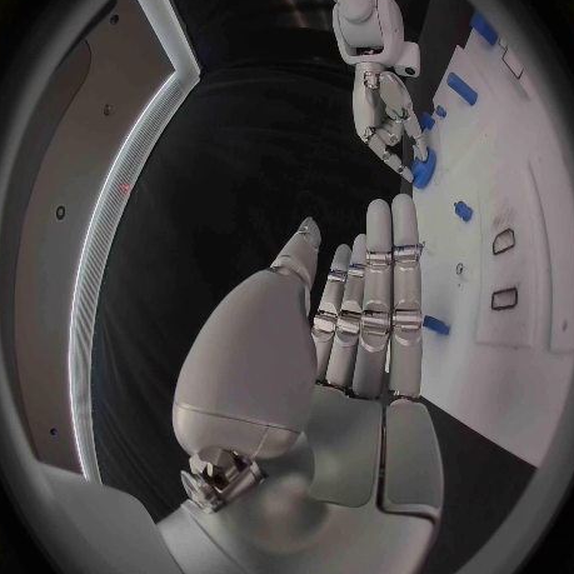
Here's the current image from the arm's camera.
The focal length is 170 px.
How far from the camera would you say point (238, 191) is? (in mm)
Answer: roughly 680 millimetres
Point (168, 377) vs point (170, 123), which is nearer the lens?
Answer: point (168, 377)
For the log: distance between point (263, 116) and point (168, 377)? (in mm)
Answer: roughly 1118 millimetres
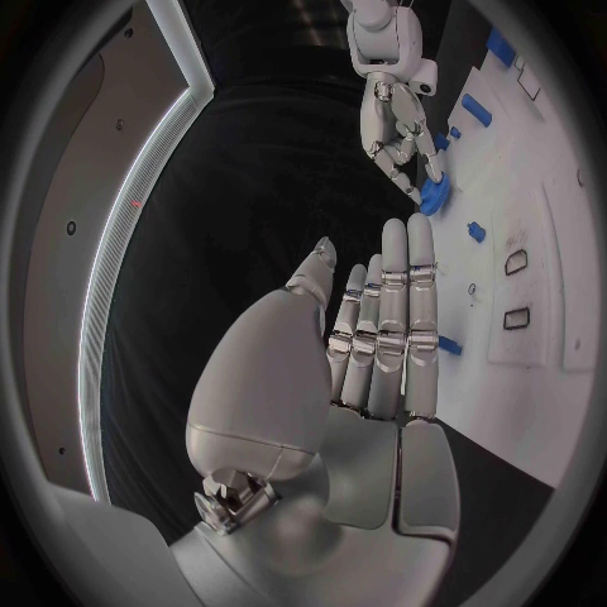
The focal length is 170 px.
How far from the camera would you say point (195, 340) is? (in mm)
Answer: roughly 619 millimetres
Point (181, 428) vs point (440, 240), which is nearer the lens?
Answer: point (440, 240)
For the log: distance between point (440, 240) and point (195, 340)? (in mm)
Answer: roughly 799 millimetres
